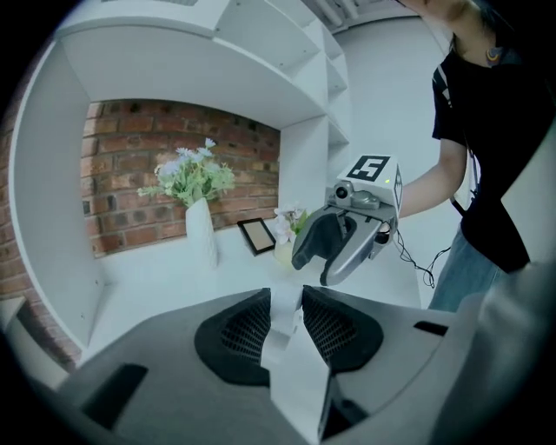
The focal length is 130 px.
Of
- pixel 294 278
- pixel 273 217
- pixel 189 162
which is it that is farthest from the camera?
pixel 273 217

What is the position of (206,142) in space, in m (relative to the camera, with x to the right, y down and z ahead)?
(-0.178, -0.190, 0.256)

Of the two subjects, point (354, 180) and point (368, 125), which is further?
point (368, 125)

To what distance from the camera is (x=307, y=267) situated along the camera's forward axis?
1.273 ft

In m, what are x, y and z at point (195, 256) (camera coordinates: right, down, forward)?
(-0.227, 0.091, 0.305)

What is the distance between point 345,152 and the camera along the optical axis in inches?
23.25

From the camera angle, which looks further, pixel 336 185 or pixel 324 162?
pixel 324 162

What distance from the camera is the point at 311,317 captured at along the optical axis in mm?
92

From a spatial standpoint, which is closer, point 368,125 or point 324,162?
point 324,162

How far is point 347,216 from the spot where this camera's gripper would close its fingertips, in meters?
0.12

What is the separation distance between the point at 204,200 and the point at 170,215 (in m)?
0.19

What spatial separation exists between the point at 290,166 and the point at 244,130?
25.2cm

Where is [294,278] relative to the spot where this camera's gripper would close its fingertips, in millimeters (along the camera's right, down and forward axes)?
(27, 97, 225)

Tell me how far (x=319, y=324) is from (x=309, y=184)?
0.46 metres

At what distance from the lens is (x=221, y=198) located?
0.48m

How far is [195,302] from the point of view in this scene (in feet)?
0.74

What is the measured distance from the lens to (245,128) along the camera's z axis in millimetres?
477

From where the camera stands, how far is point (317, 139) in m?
0.41

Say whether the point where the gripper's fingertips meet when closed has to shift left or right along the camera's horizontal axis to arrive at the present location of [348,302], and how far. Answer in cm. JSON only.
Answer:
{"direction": "right", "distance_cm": 3.6}

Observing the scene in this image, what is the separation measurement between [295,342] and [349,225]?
20.2 cm

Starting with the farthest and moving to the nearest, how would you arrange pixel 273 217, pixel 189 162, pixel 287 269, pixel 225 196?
pixel 273 217
pixel 225 196
pixel 287 269
pixel 189 162

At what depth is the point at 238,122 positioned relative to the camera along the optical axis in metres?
0.45

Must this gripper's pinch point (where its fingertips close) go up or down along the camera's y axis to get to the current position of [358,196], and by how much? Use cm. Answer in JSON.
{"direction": "up", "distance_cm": 8.8}

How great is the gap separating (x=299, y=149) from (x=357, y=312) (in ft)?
1.76

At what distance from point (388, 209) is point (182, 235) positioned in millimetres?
558

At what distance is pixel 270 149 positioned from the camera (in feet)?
1.96

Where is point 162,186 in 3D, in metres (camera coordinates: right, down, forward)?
(-0.247, -0.075, 0.213)
